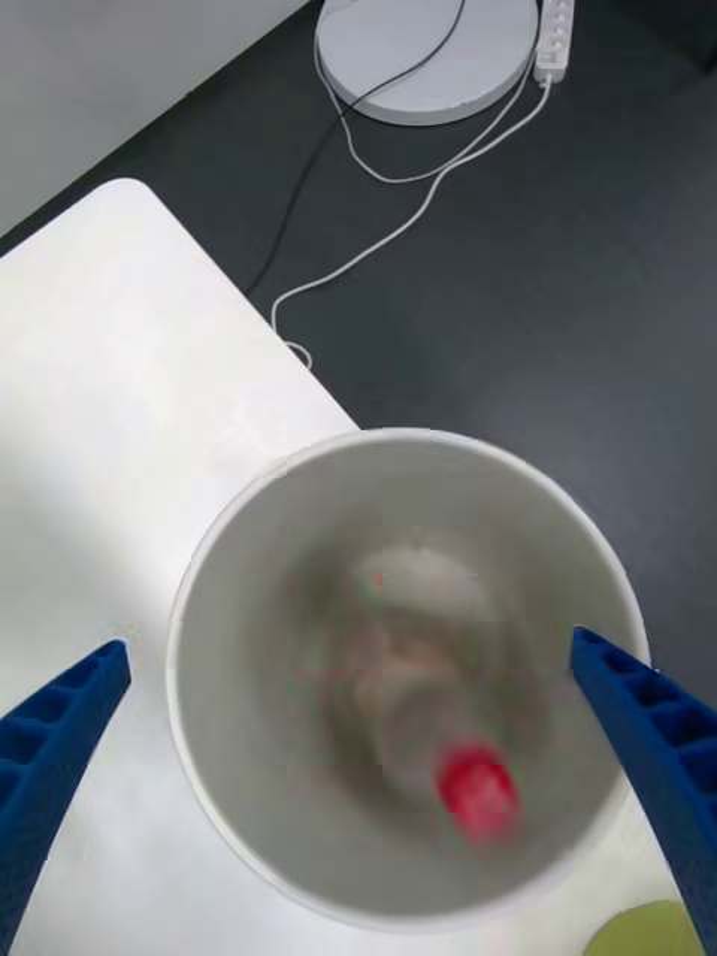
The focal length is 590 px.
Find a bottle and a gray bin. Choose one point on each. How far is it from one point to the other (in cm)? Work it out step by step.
Bottle: at (471, 784), depth ≈ 30.3 cm
Gray bin: at (241, 672), depth ≈ 32.5 cm
Offset in the image plane ≈ 13.4 cm
Depth offset = 32.5 − 30.3 = 2.2 cm
Total distance = √(offset in the image plane² + depth offset²) = √(13.4² + 2.2²) = 13.6 cm
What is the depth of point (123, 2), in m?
1.36
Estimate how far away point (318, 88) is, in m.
1.61
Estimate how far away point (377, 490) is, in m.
0.34
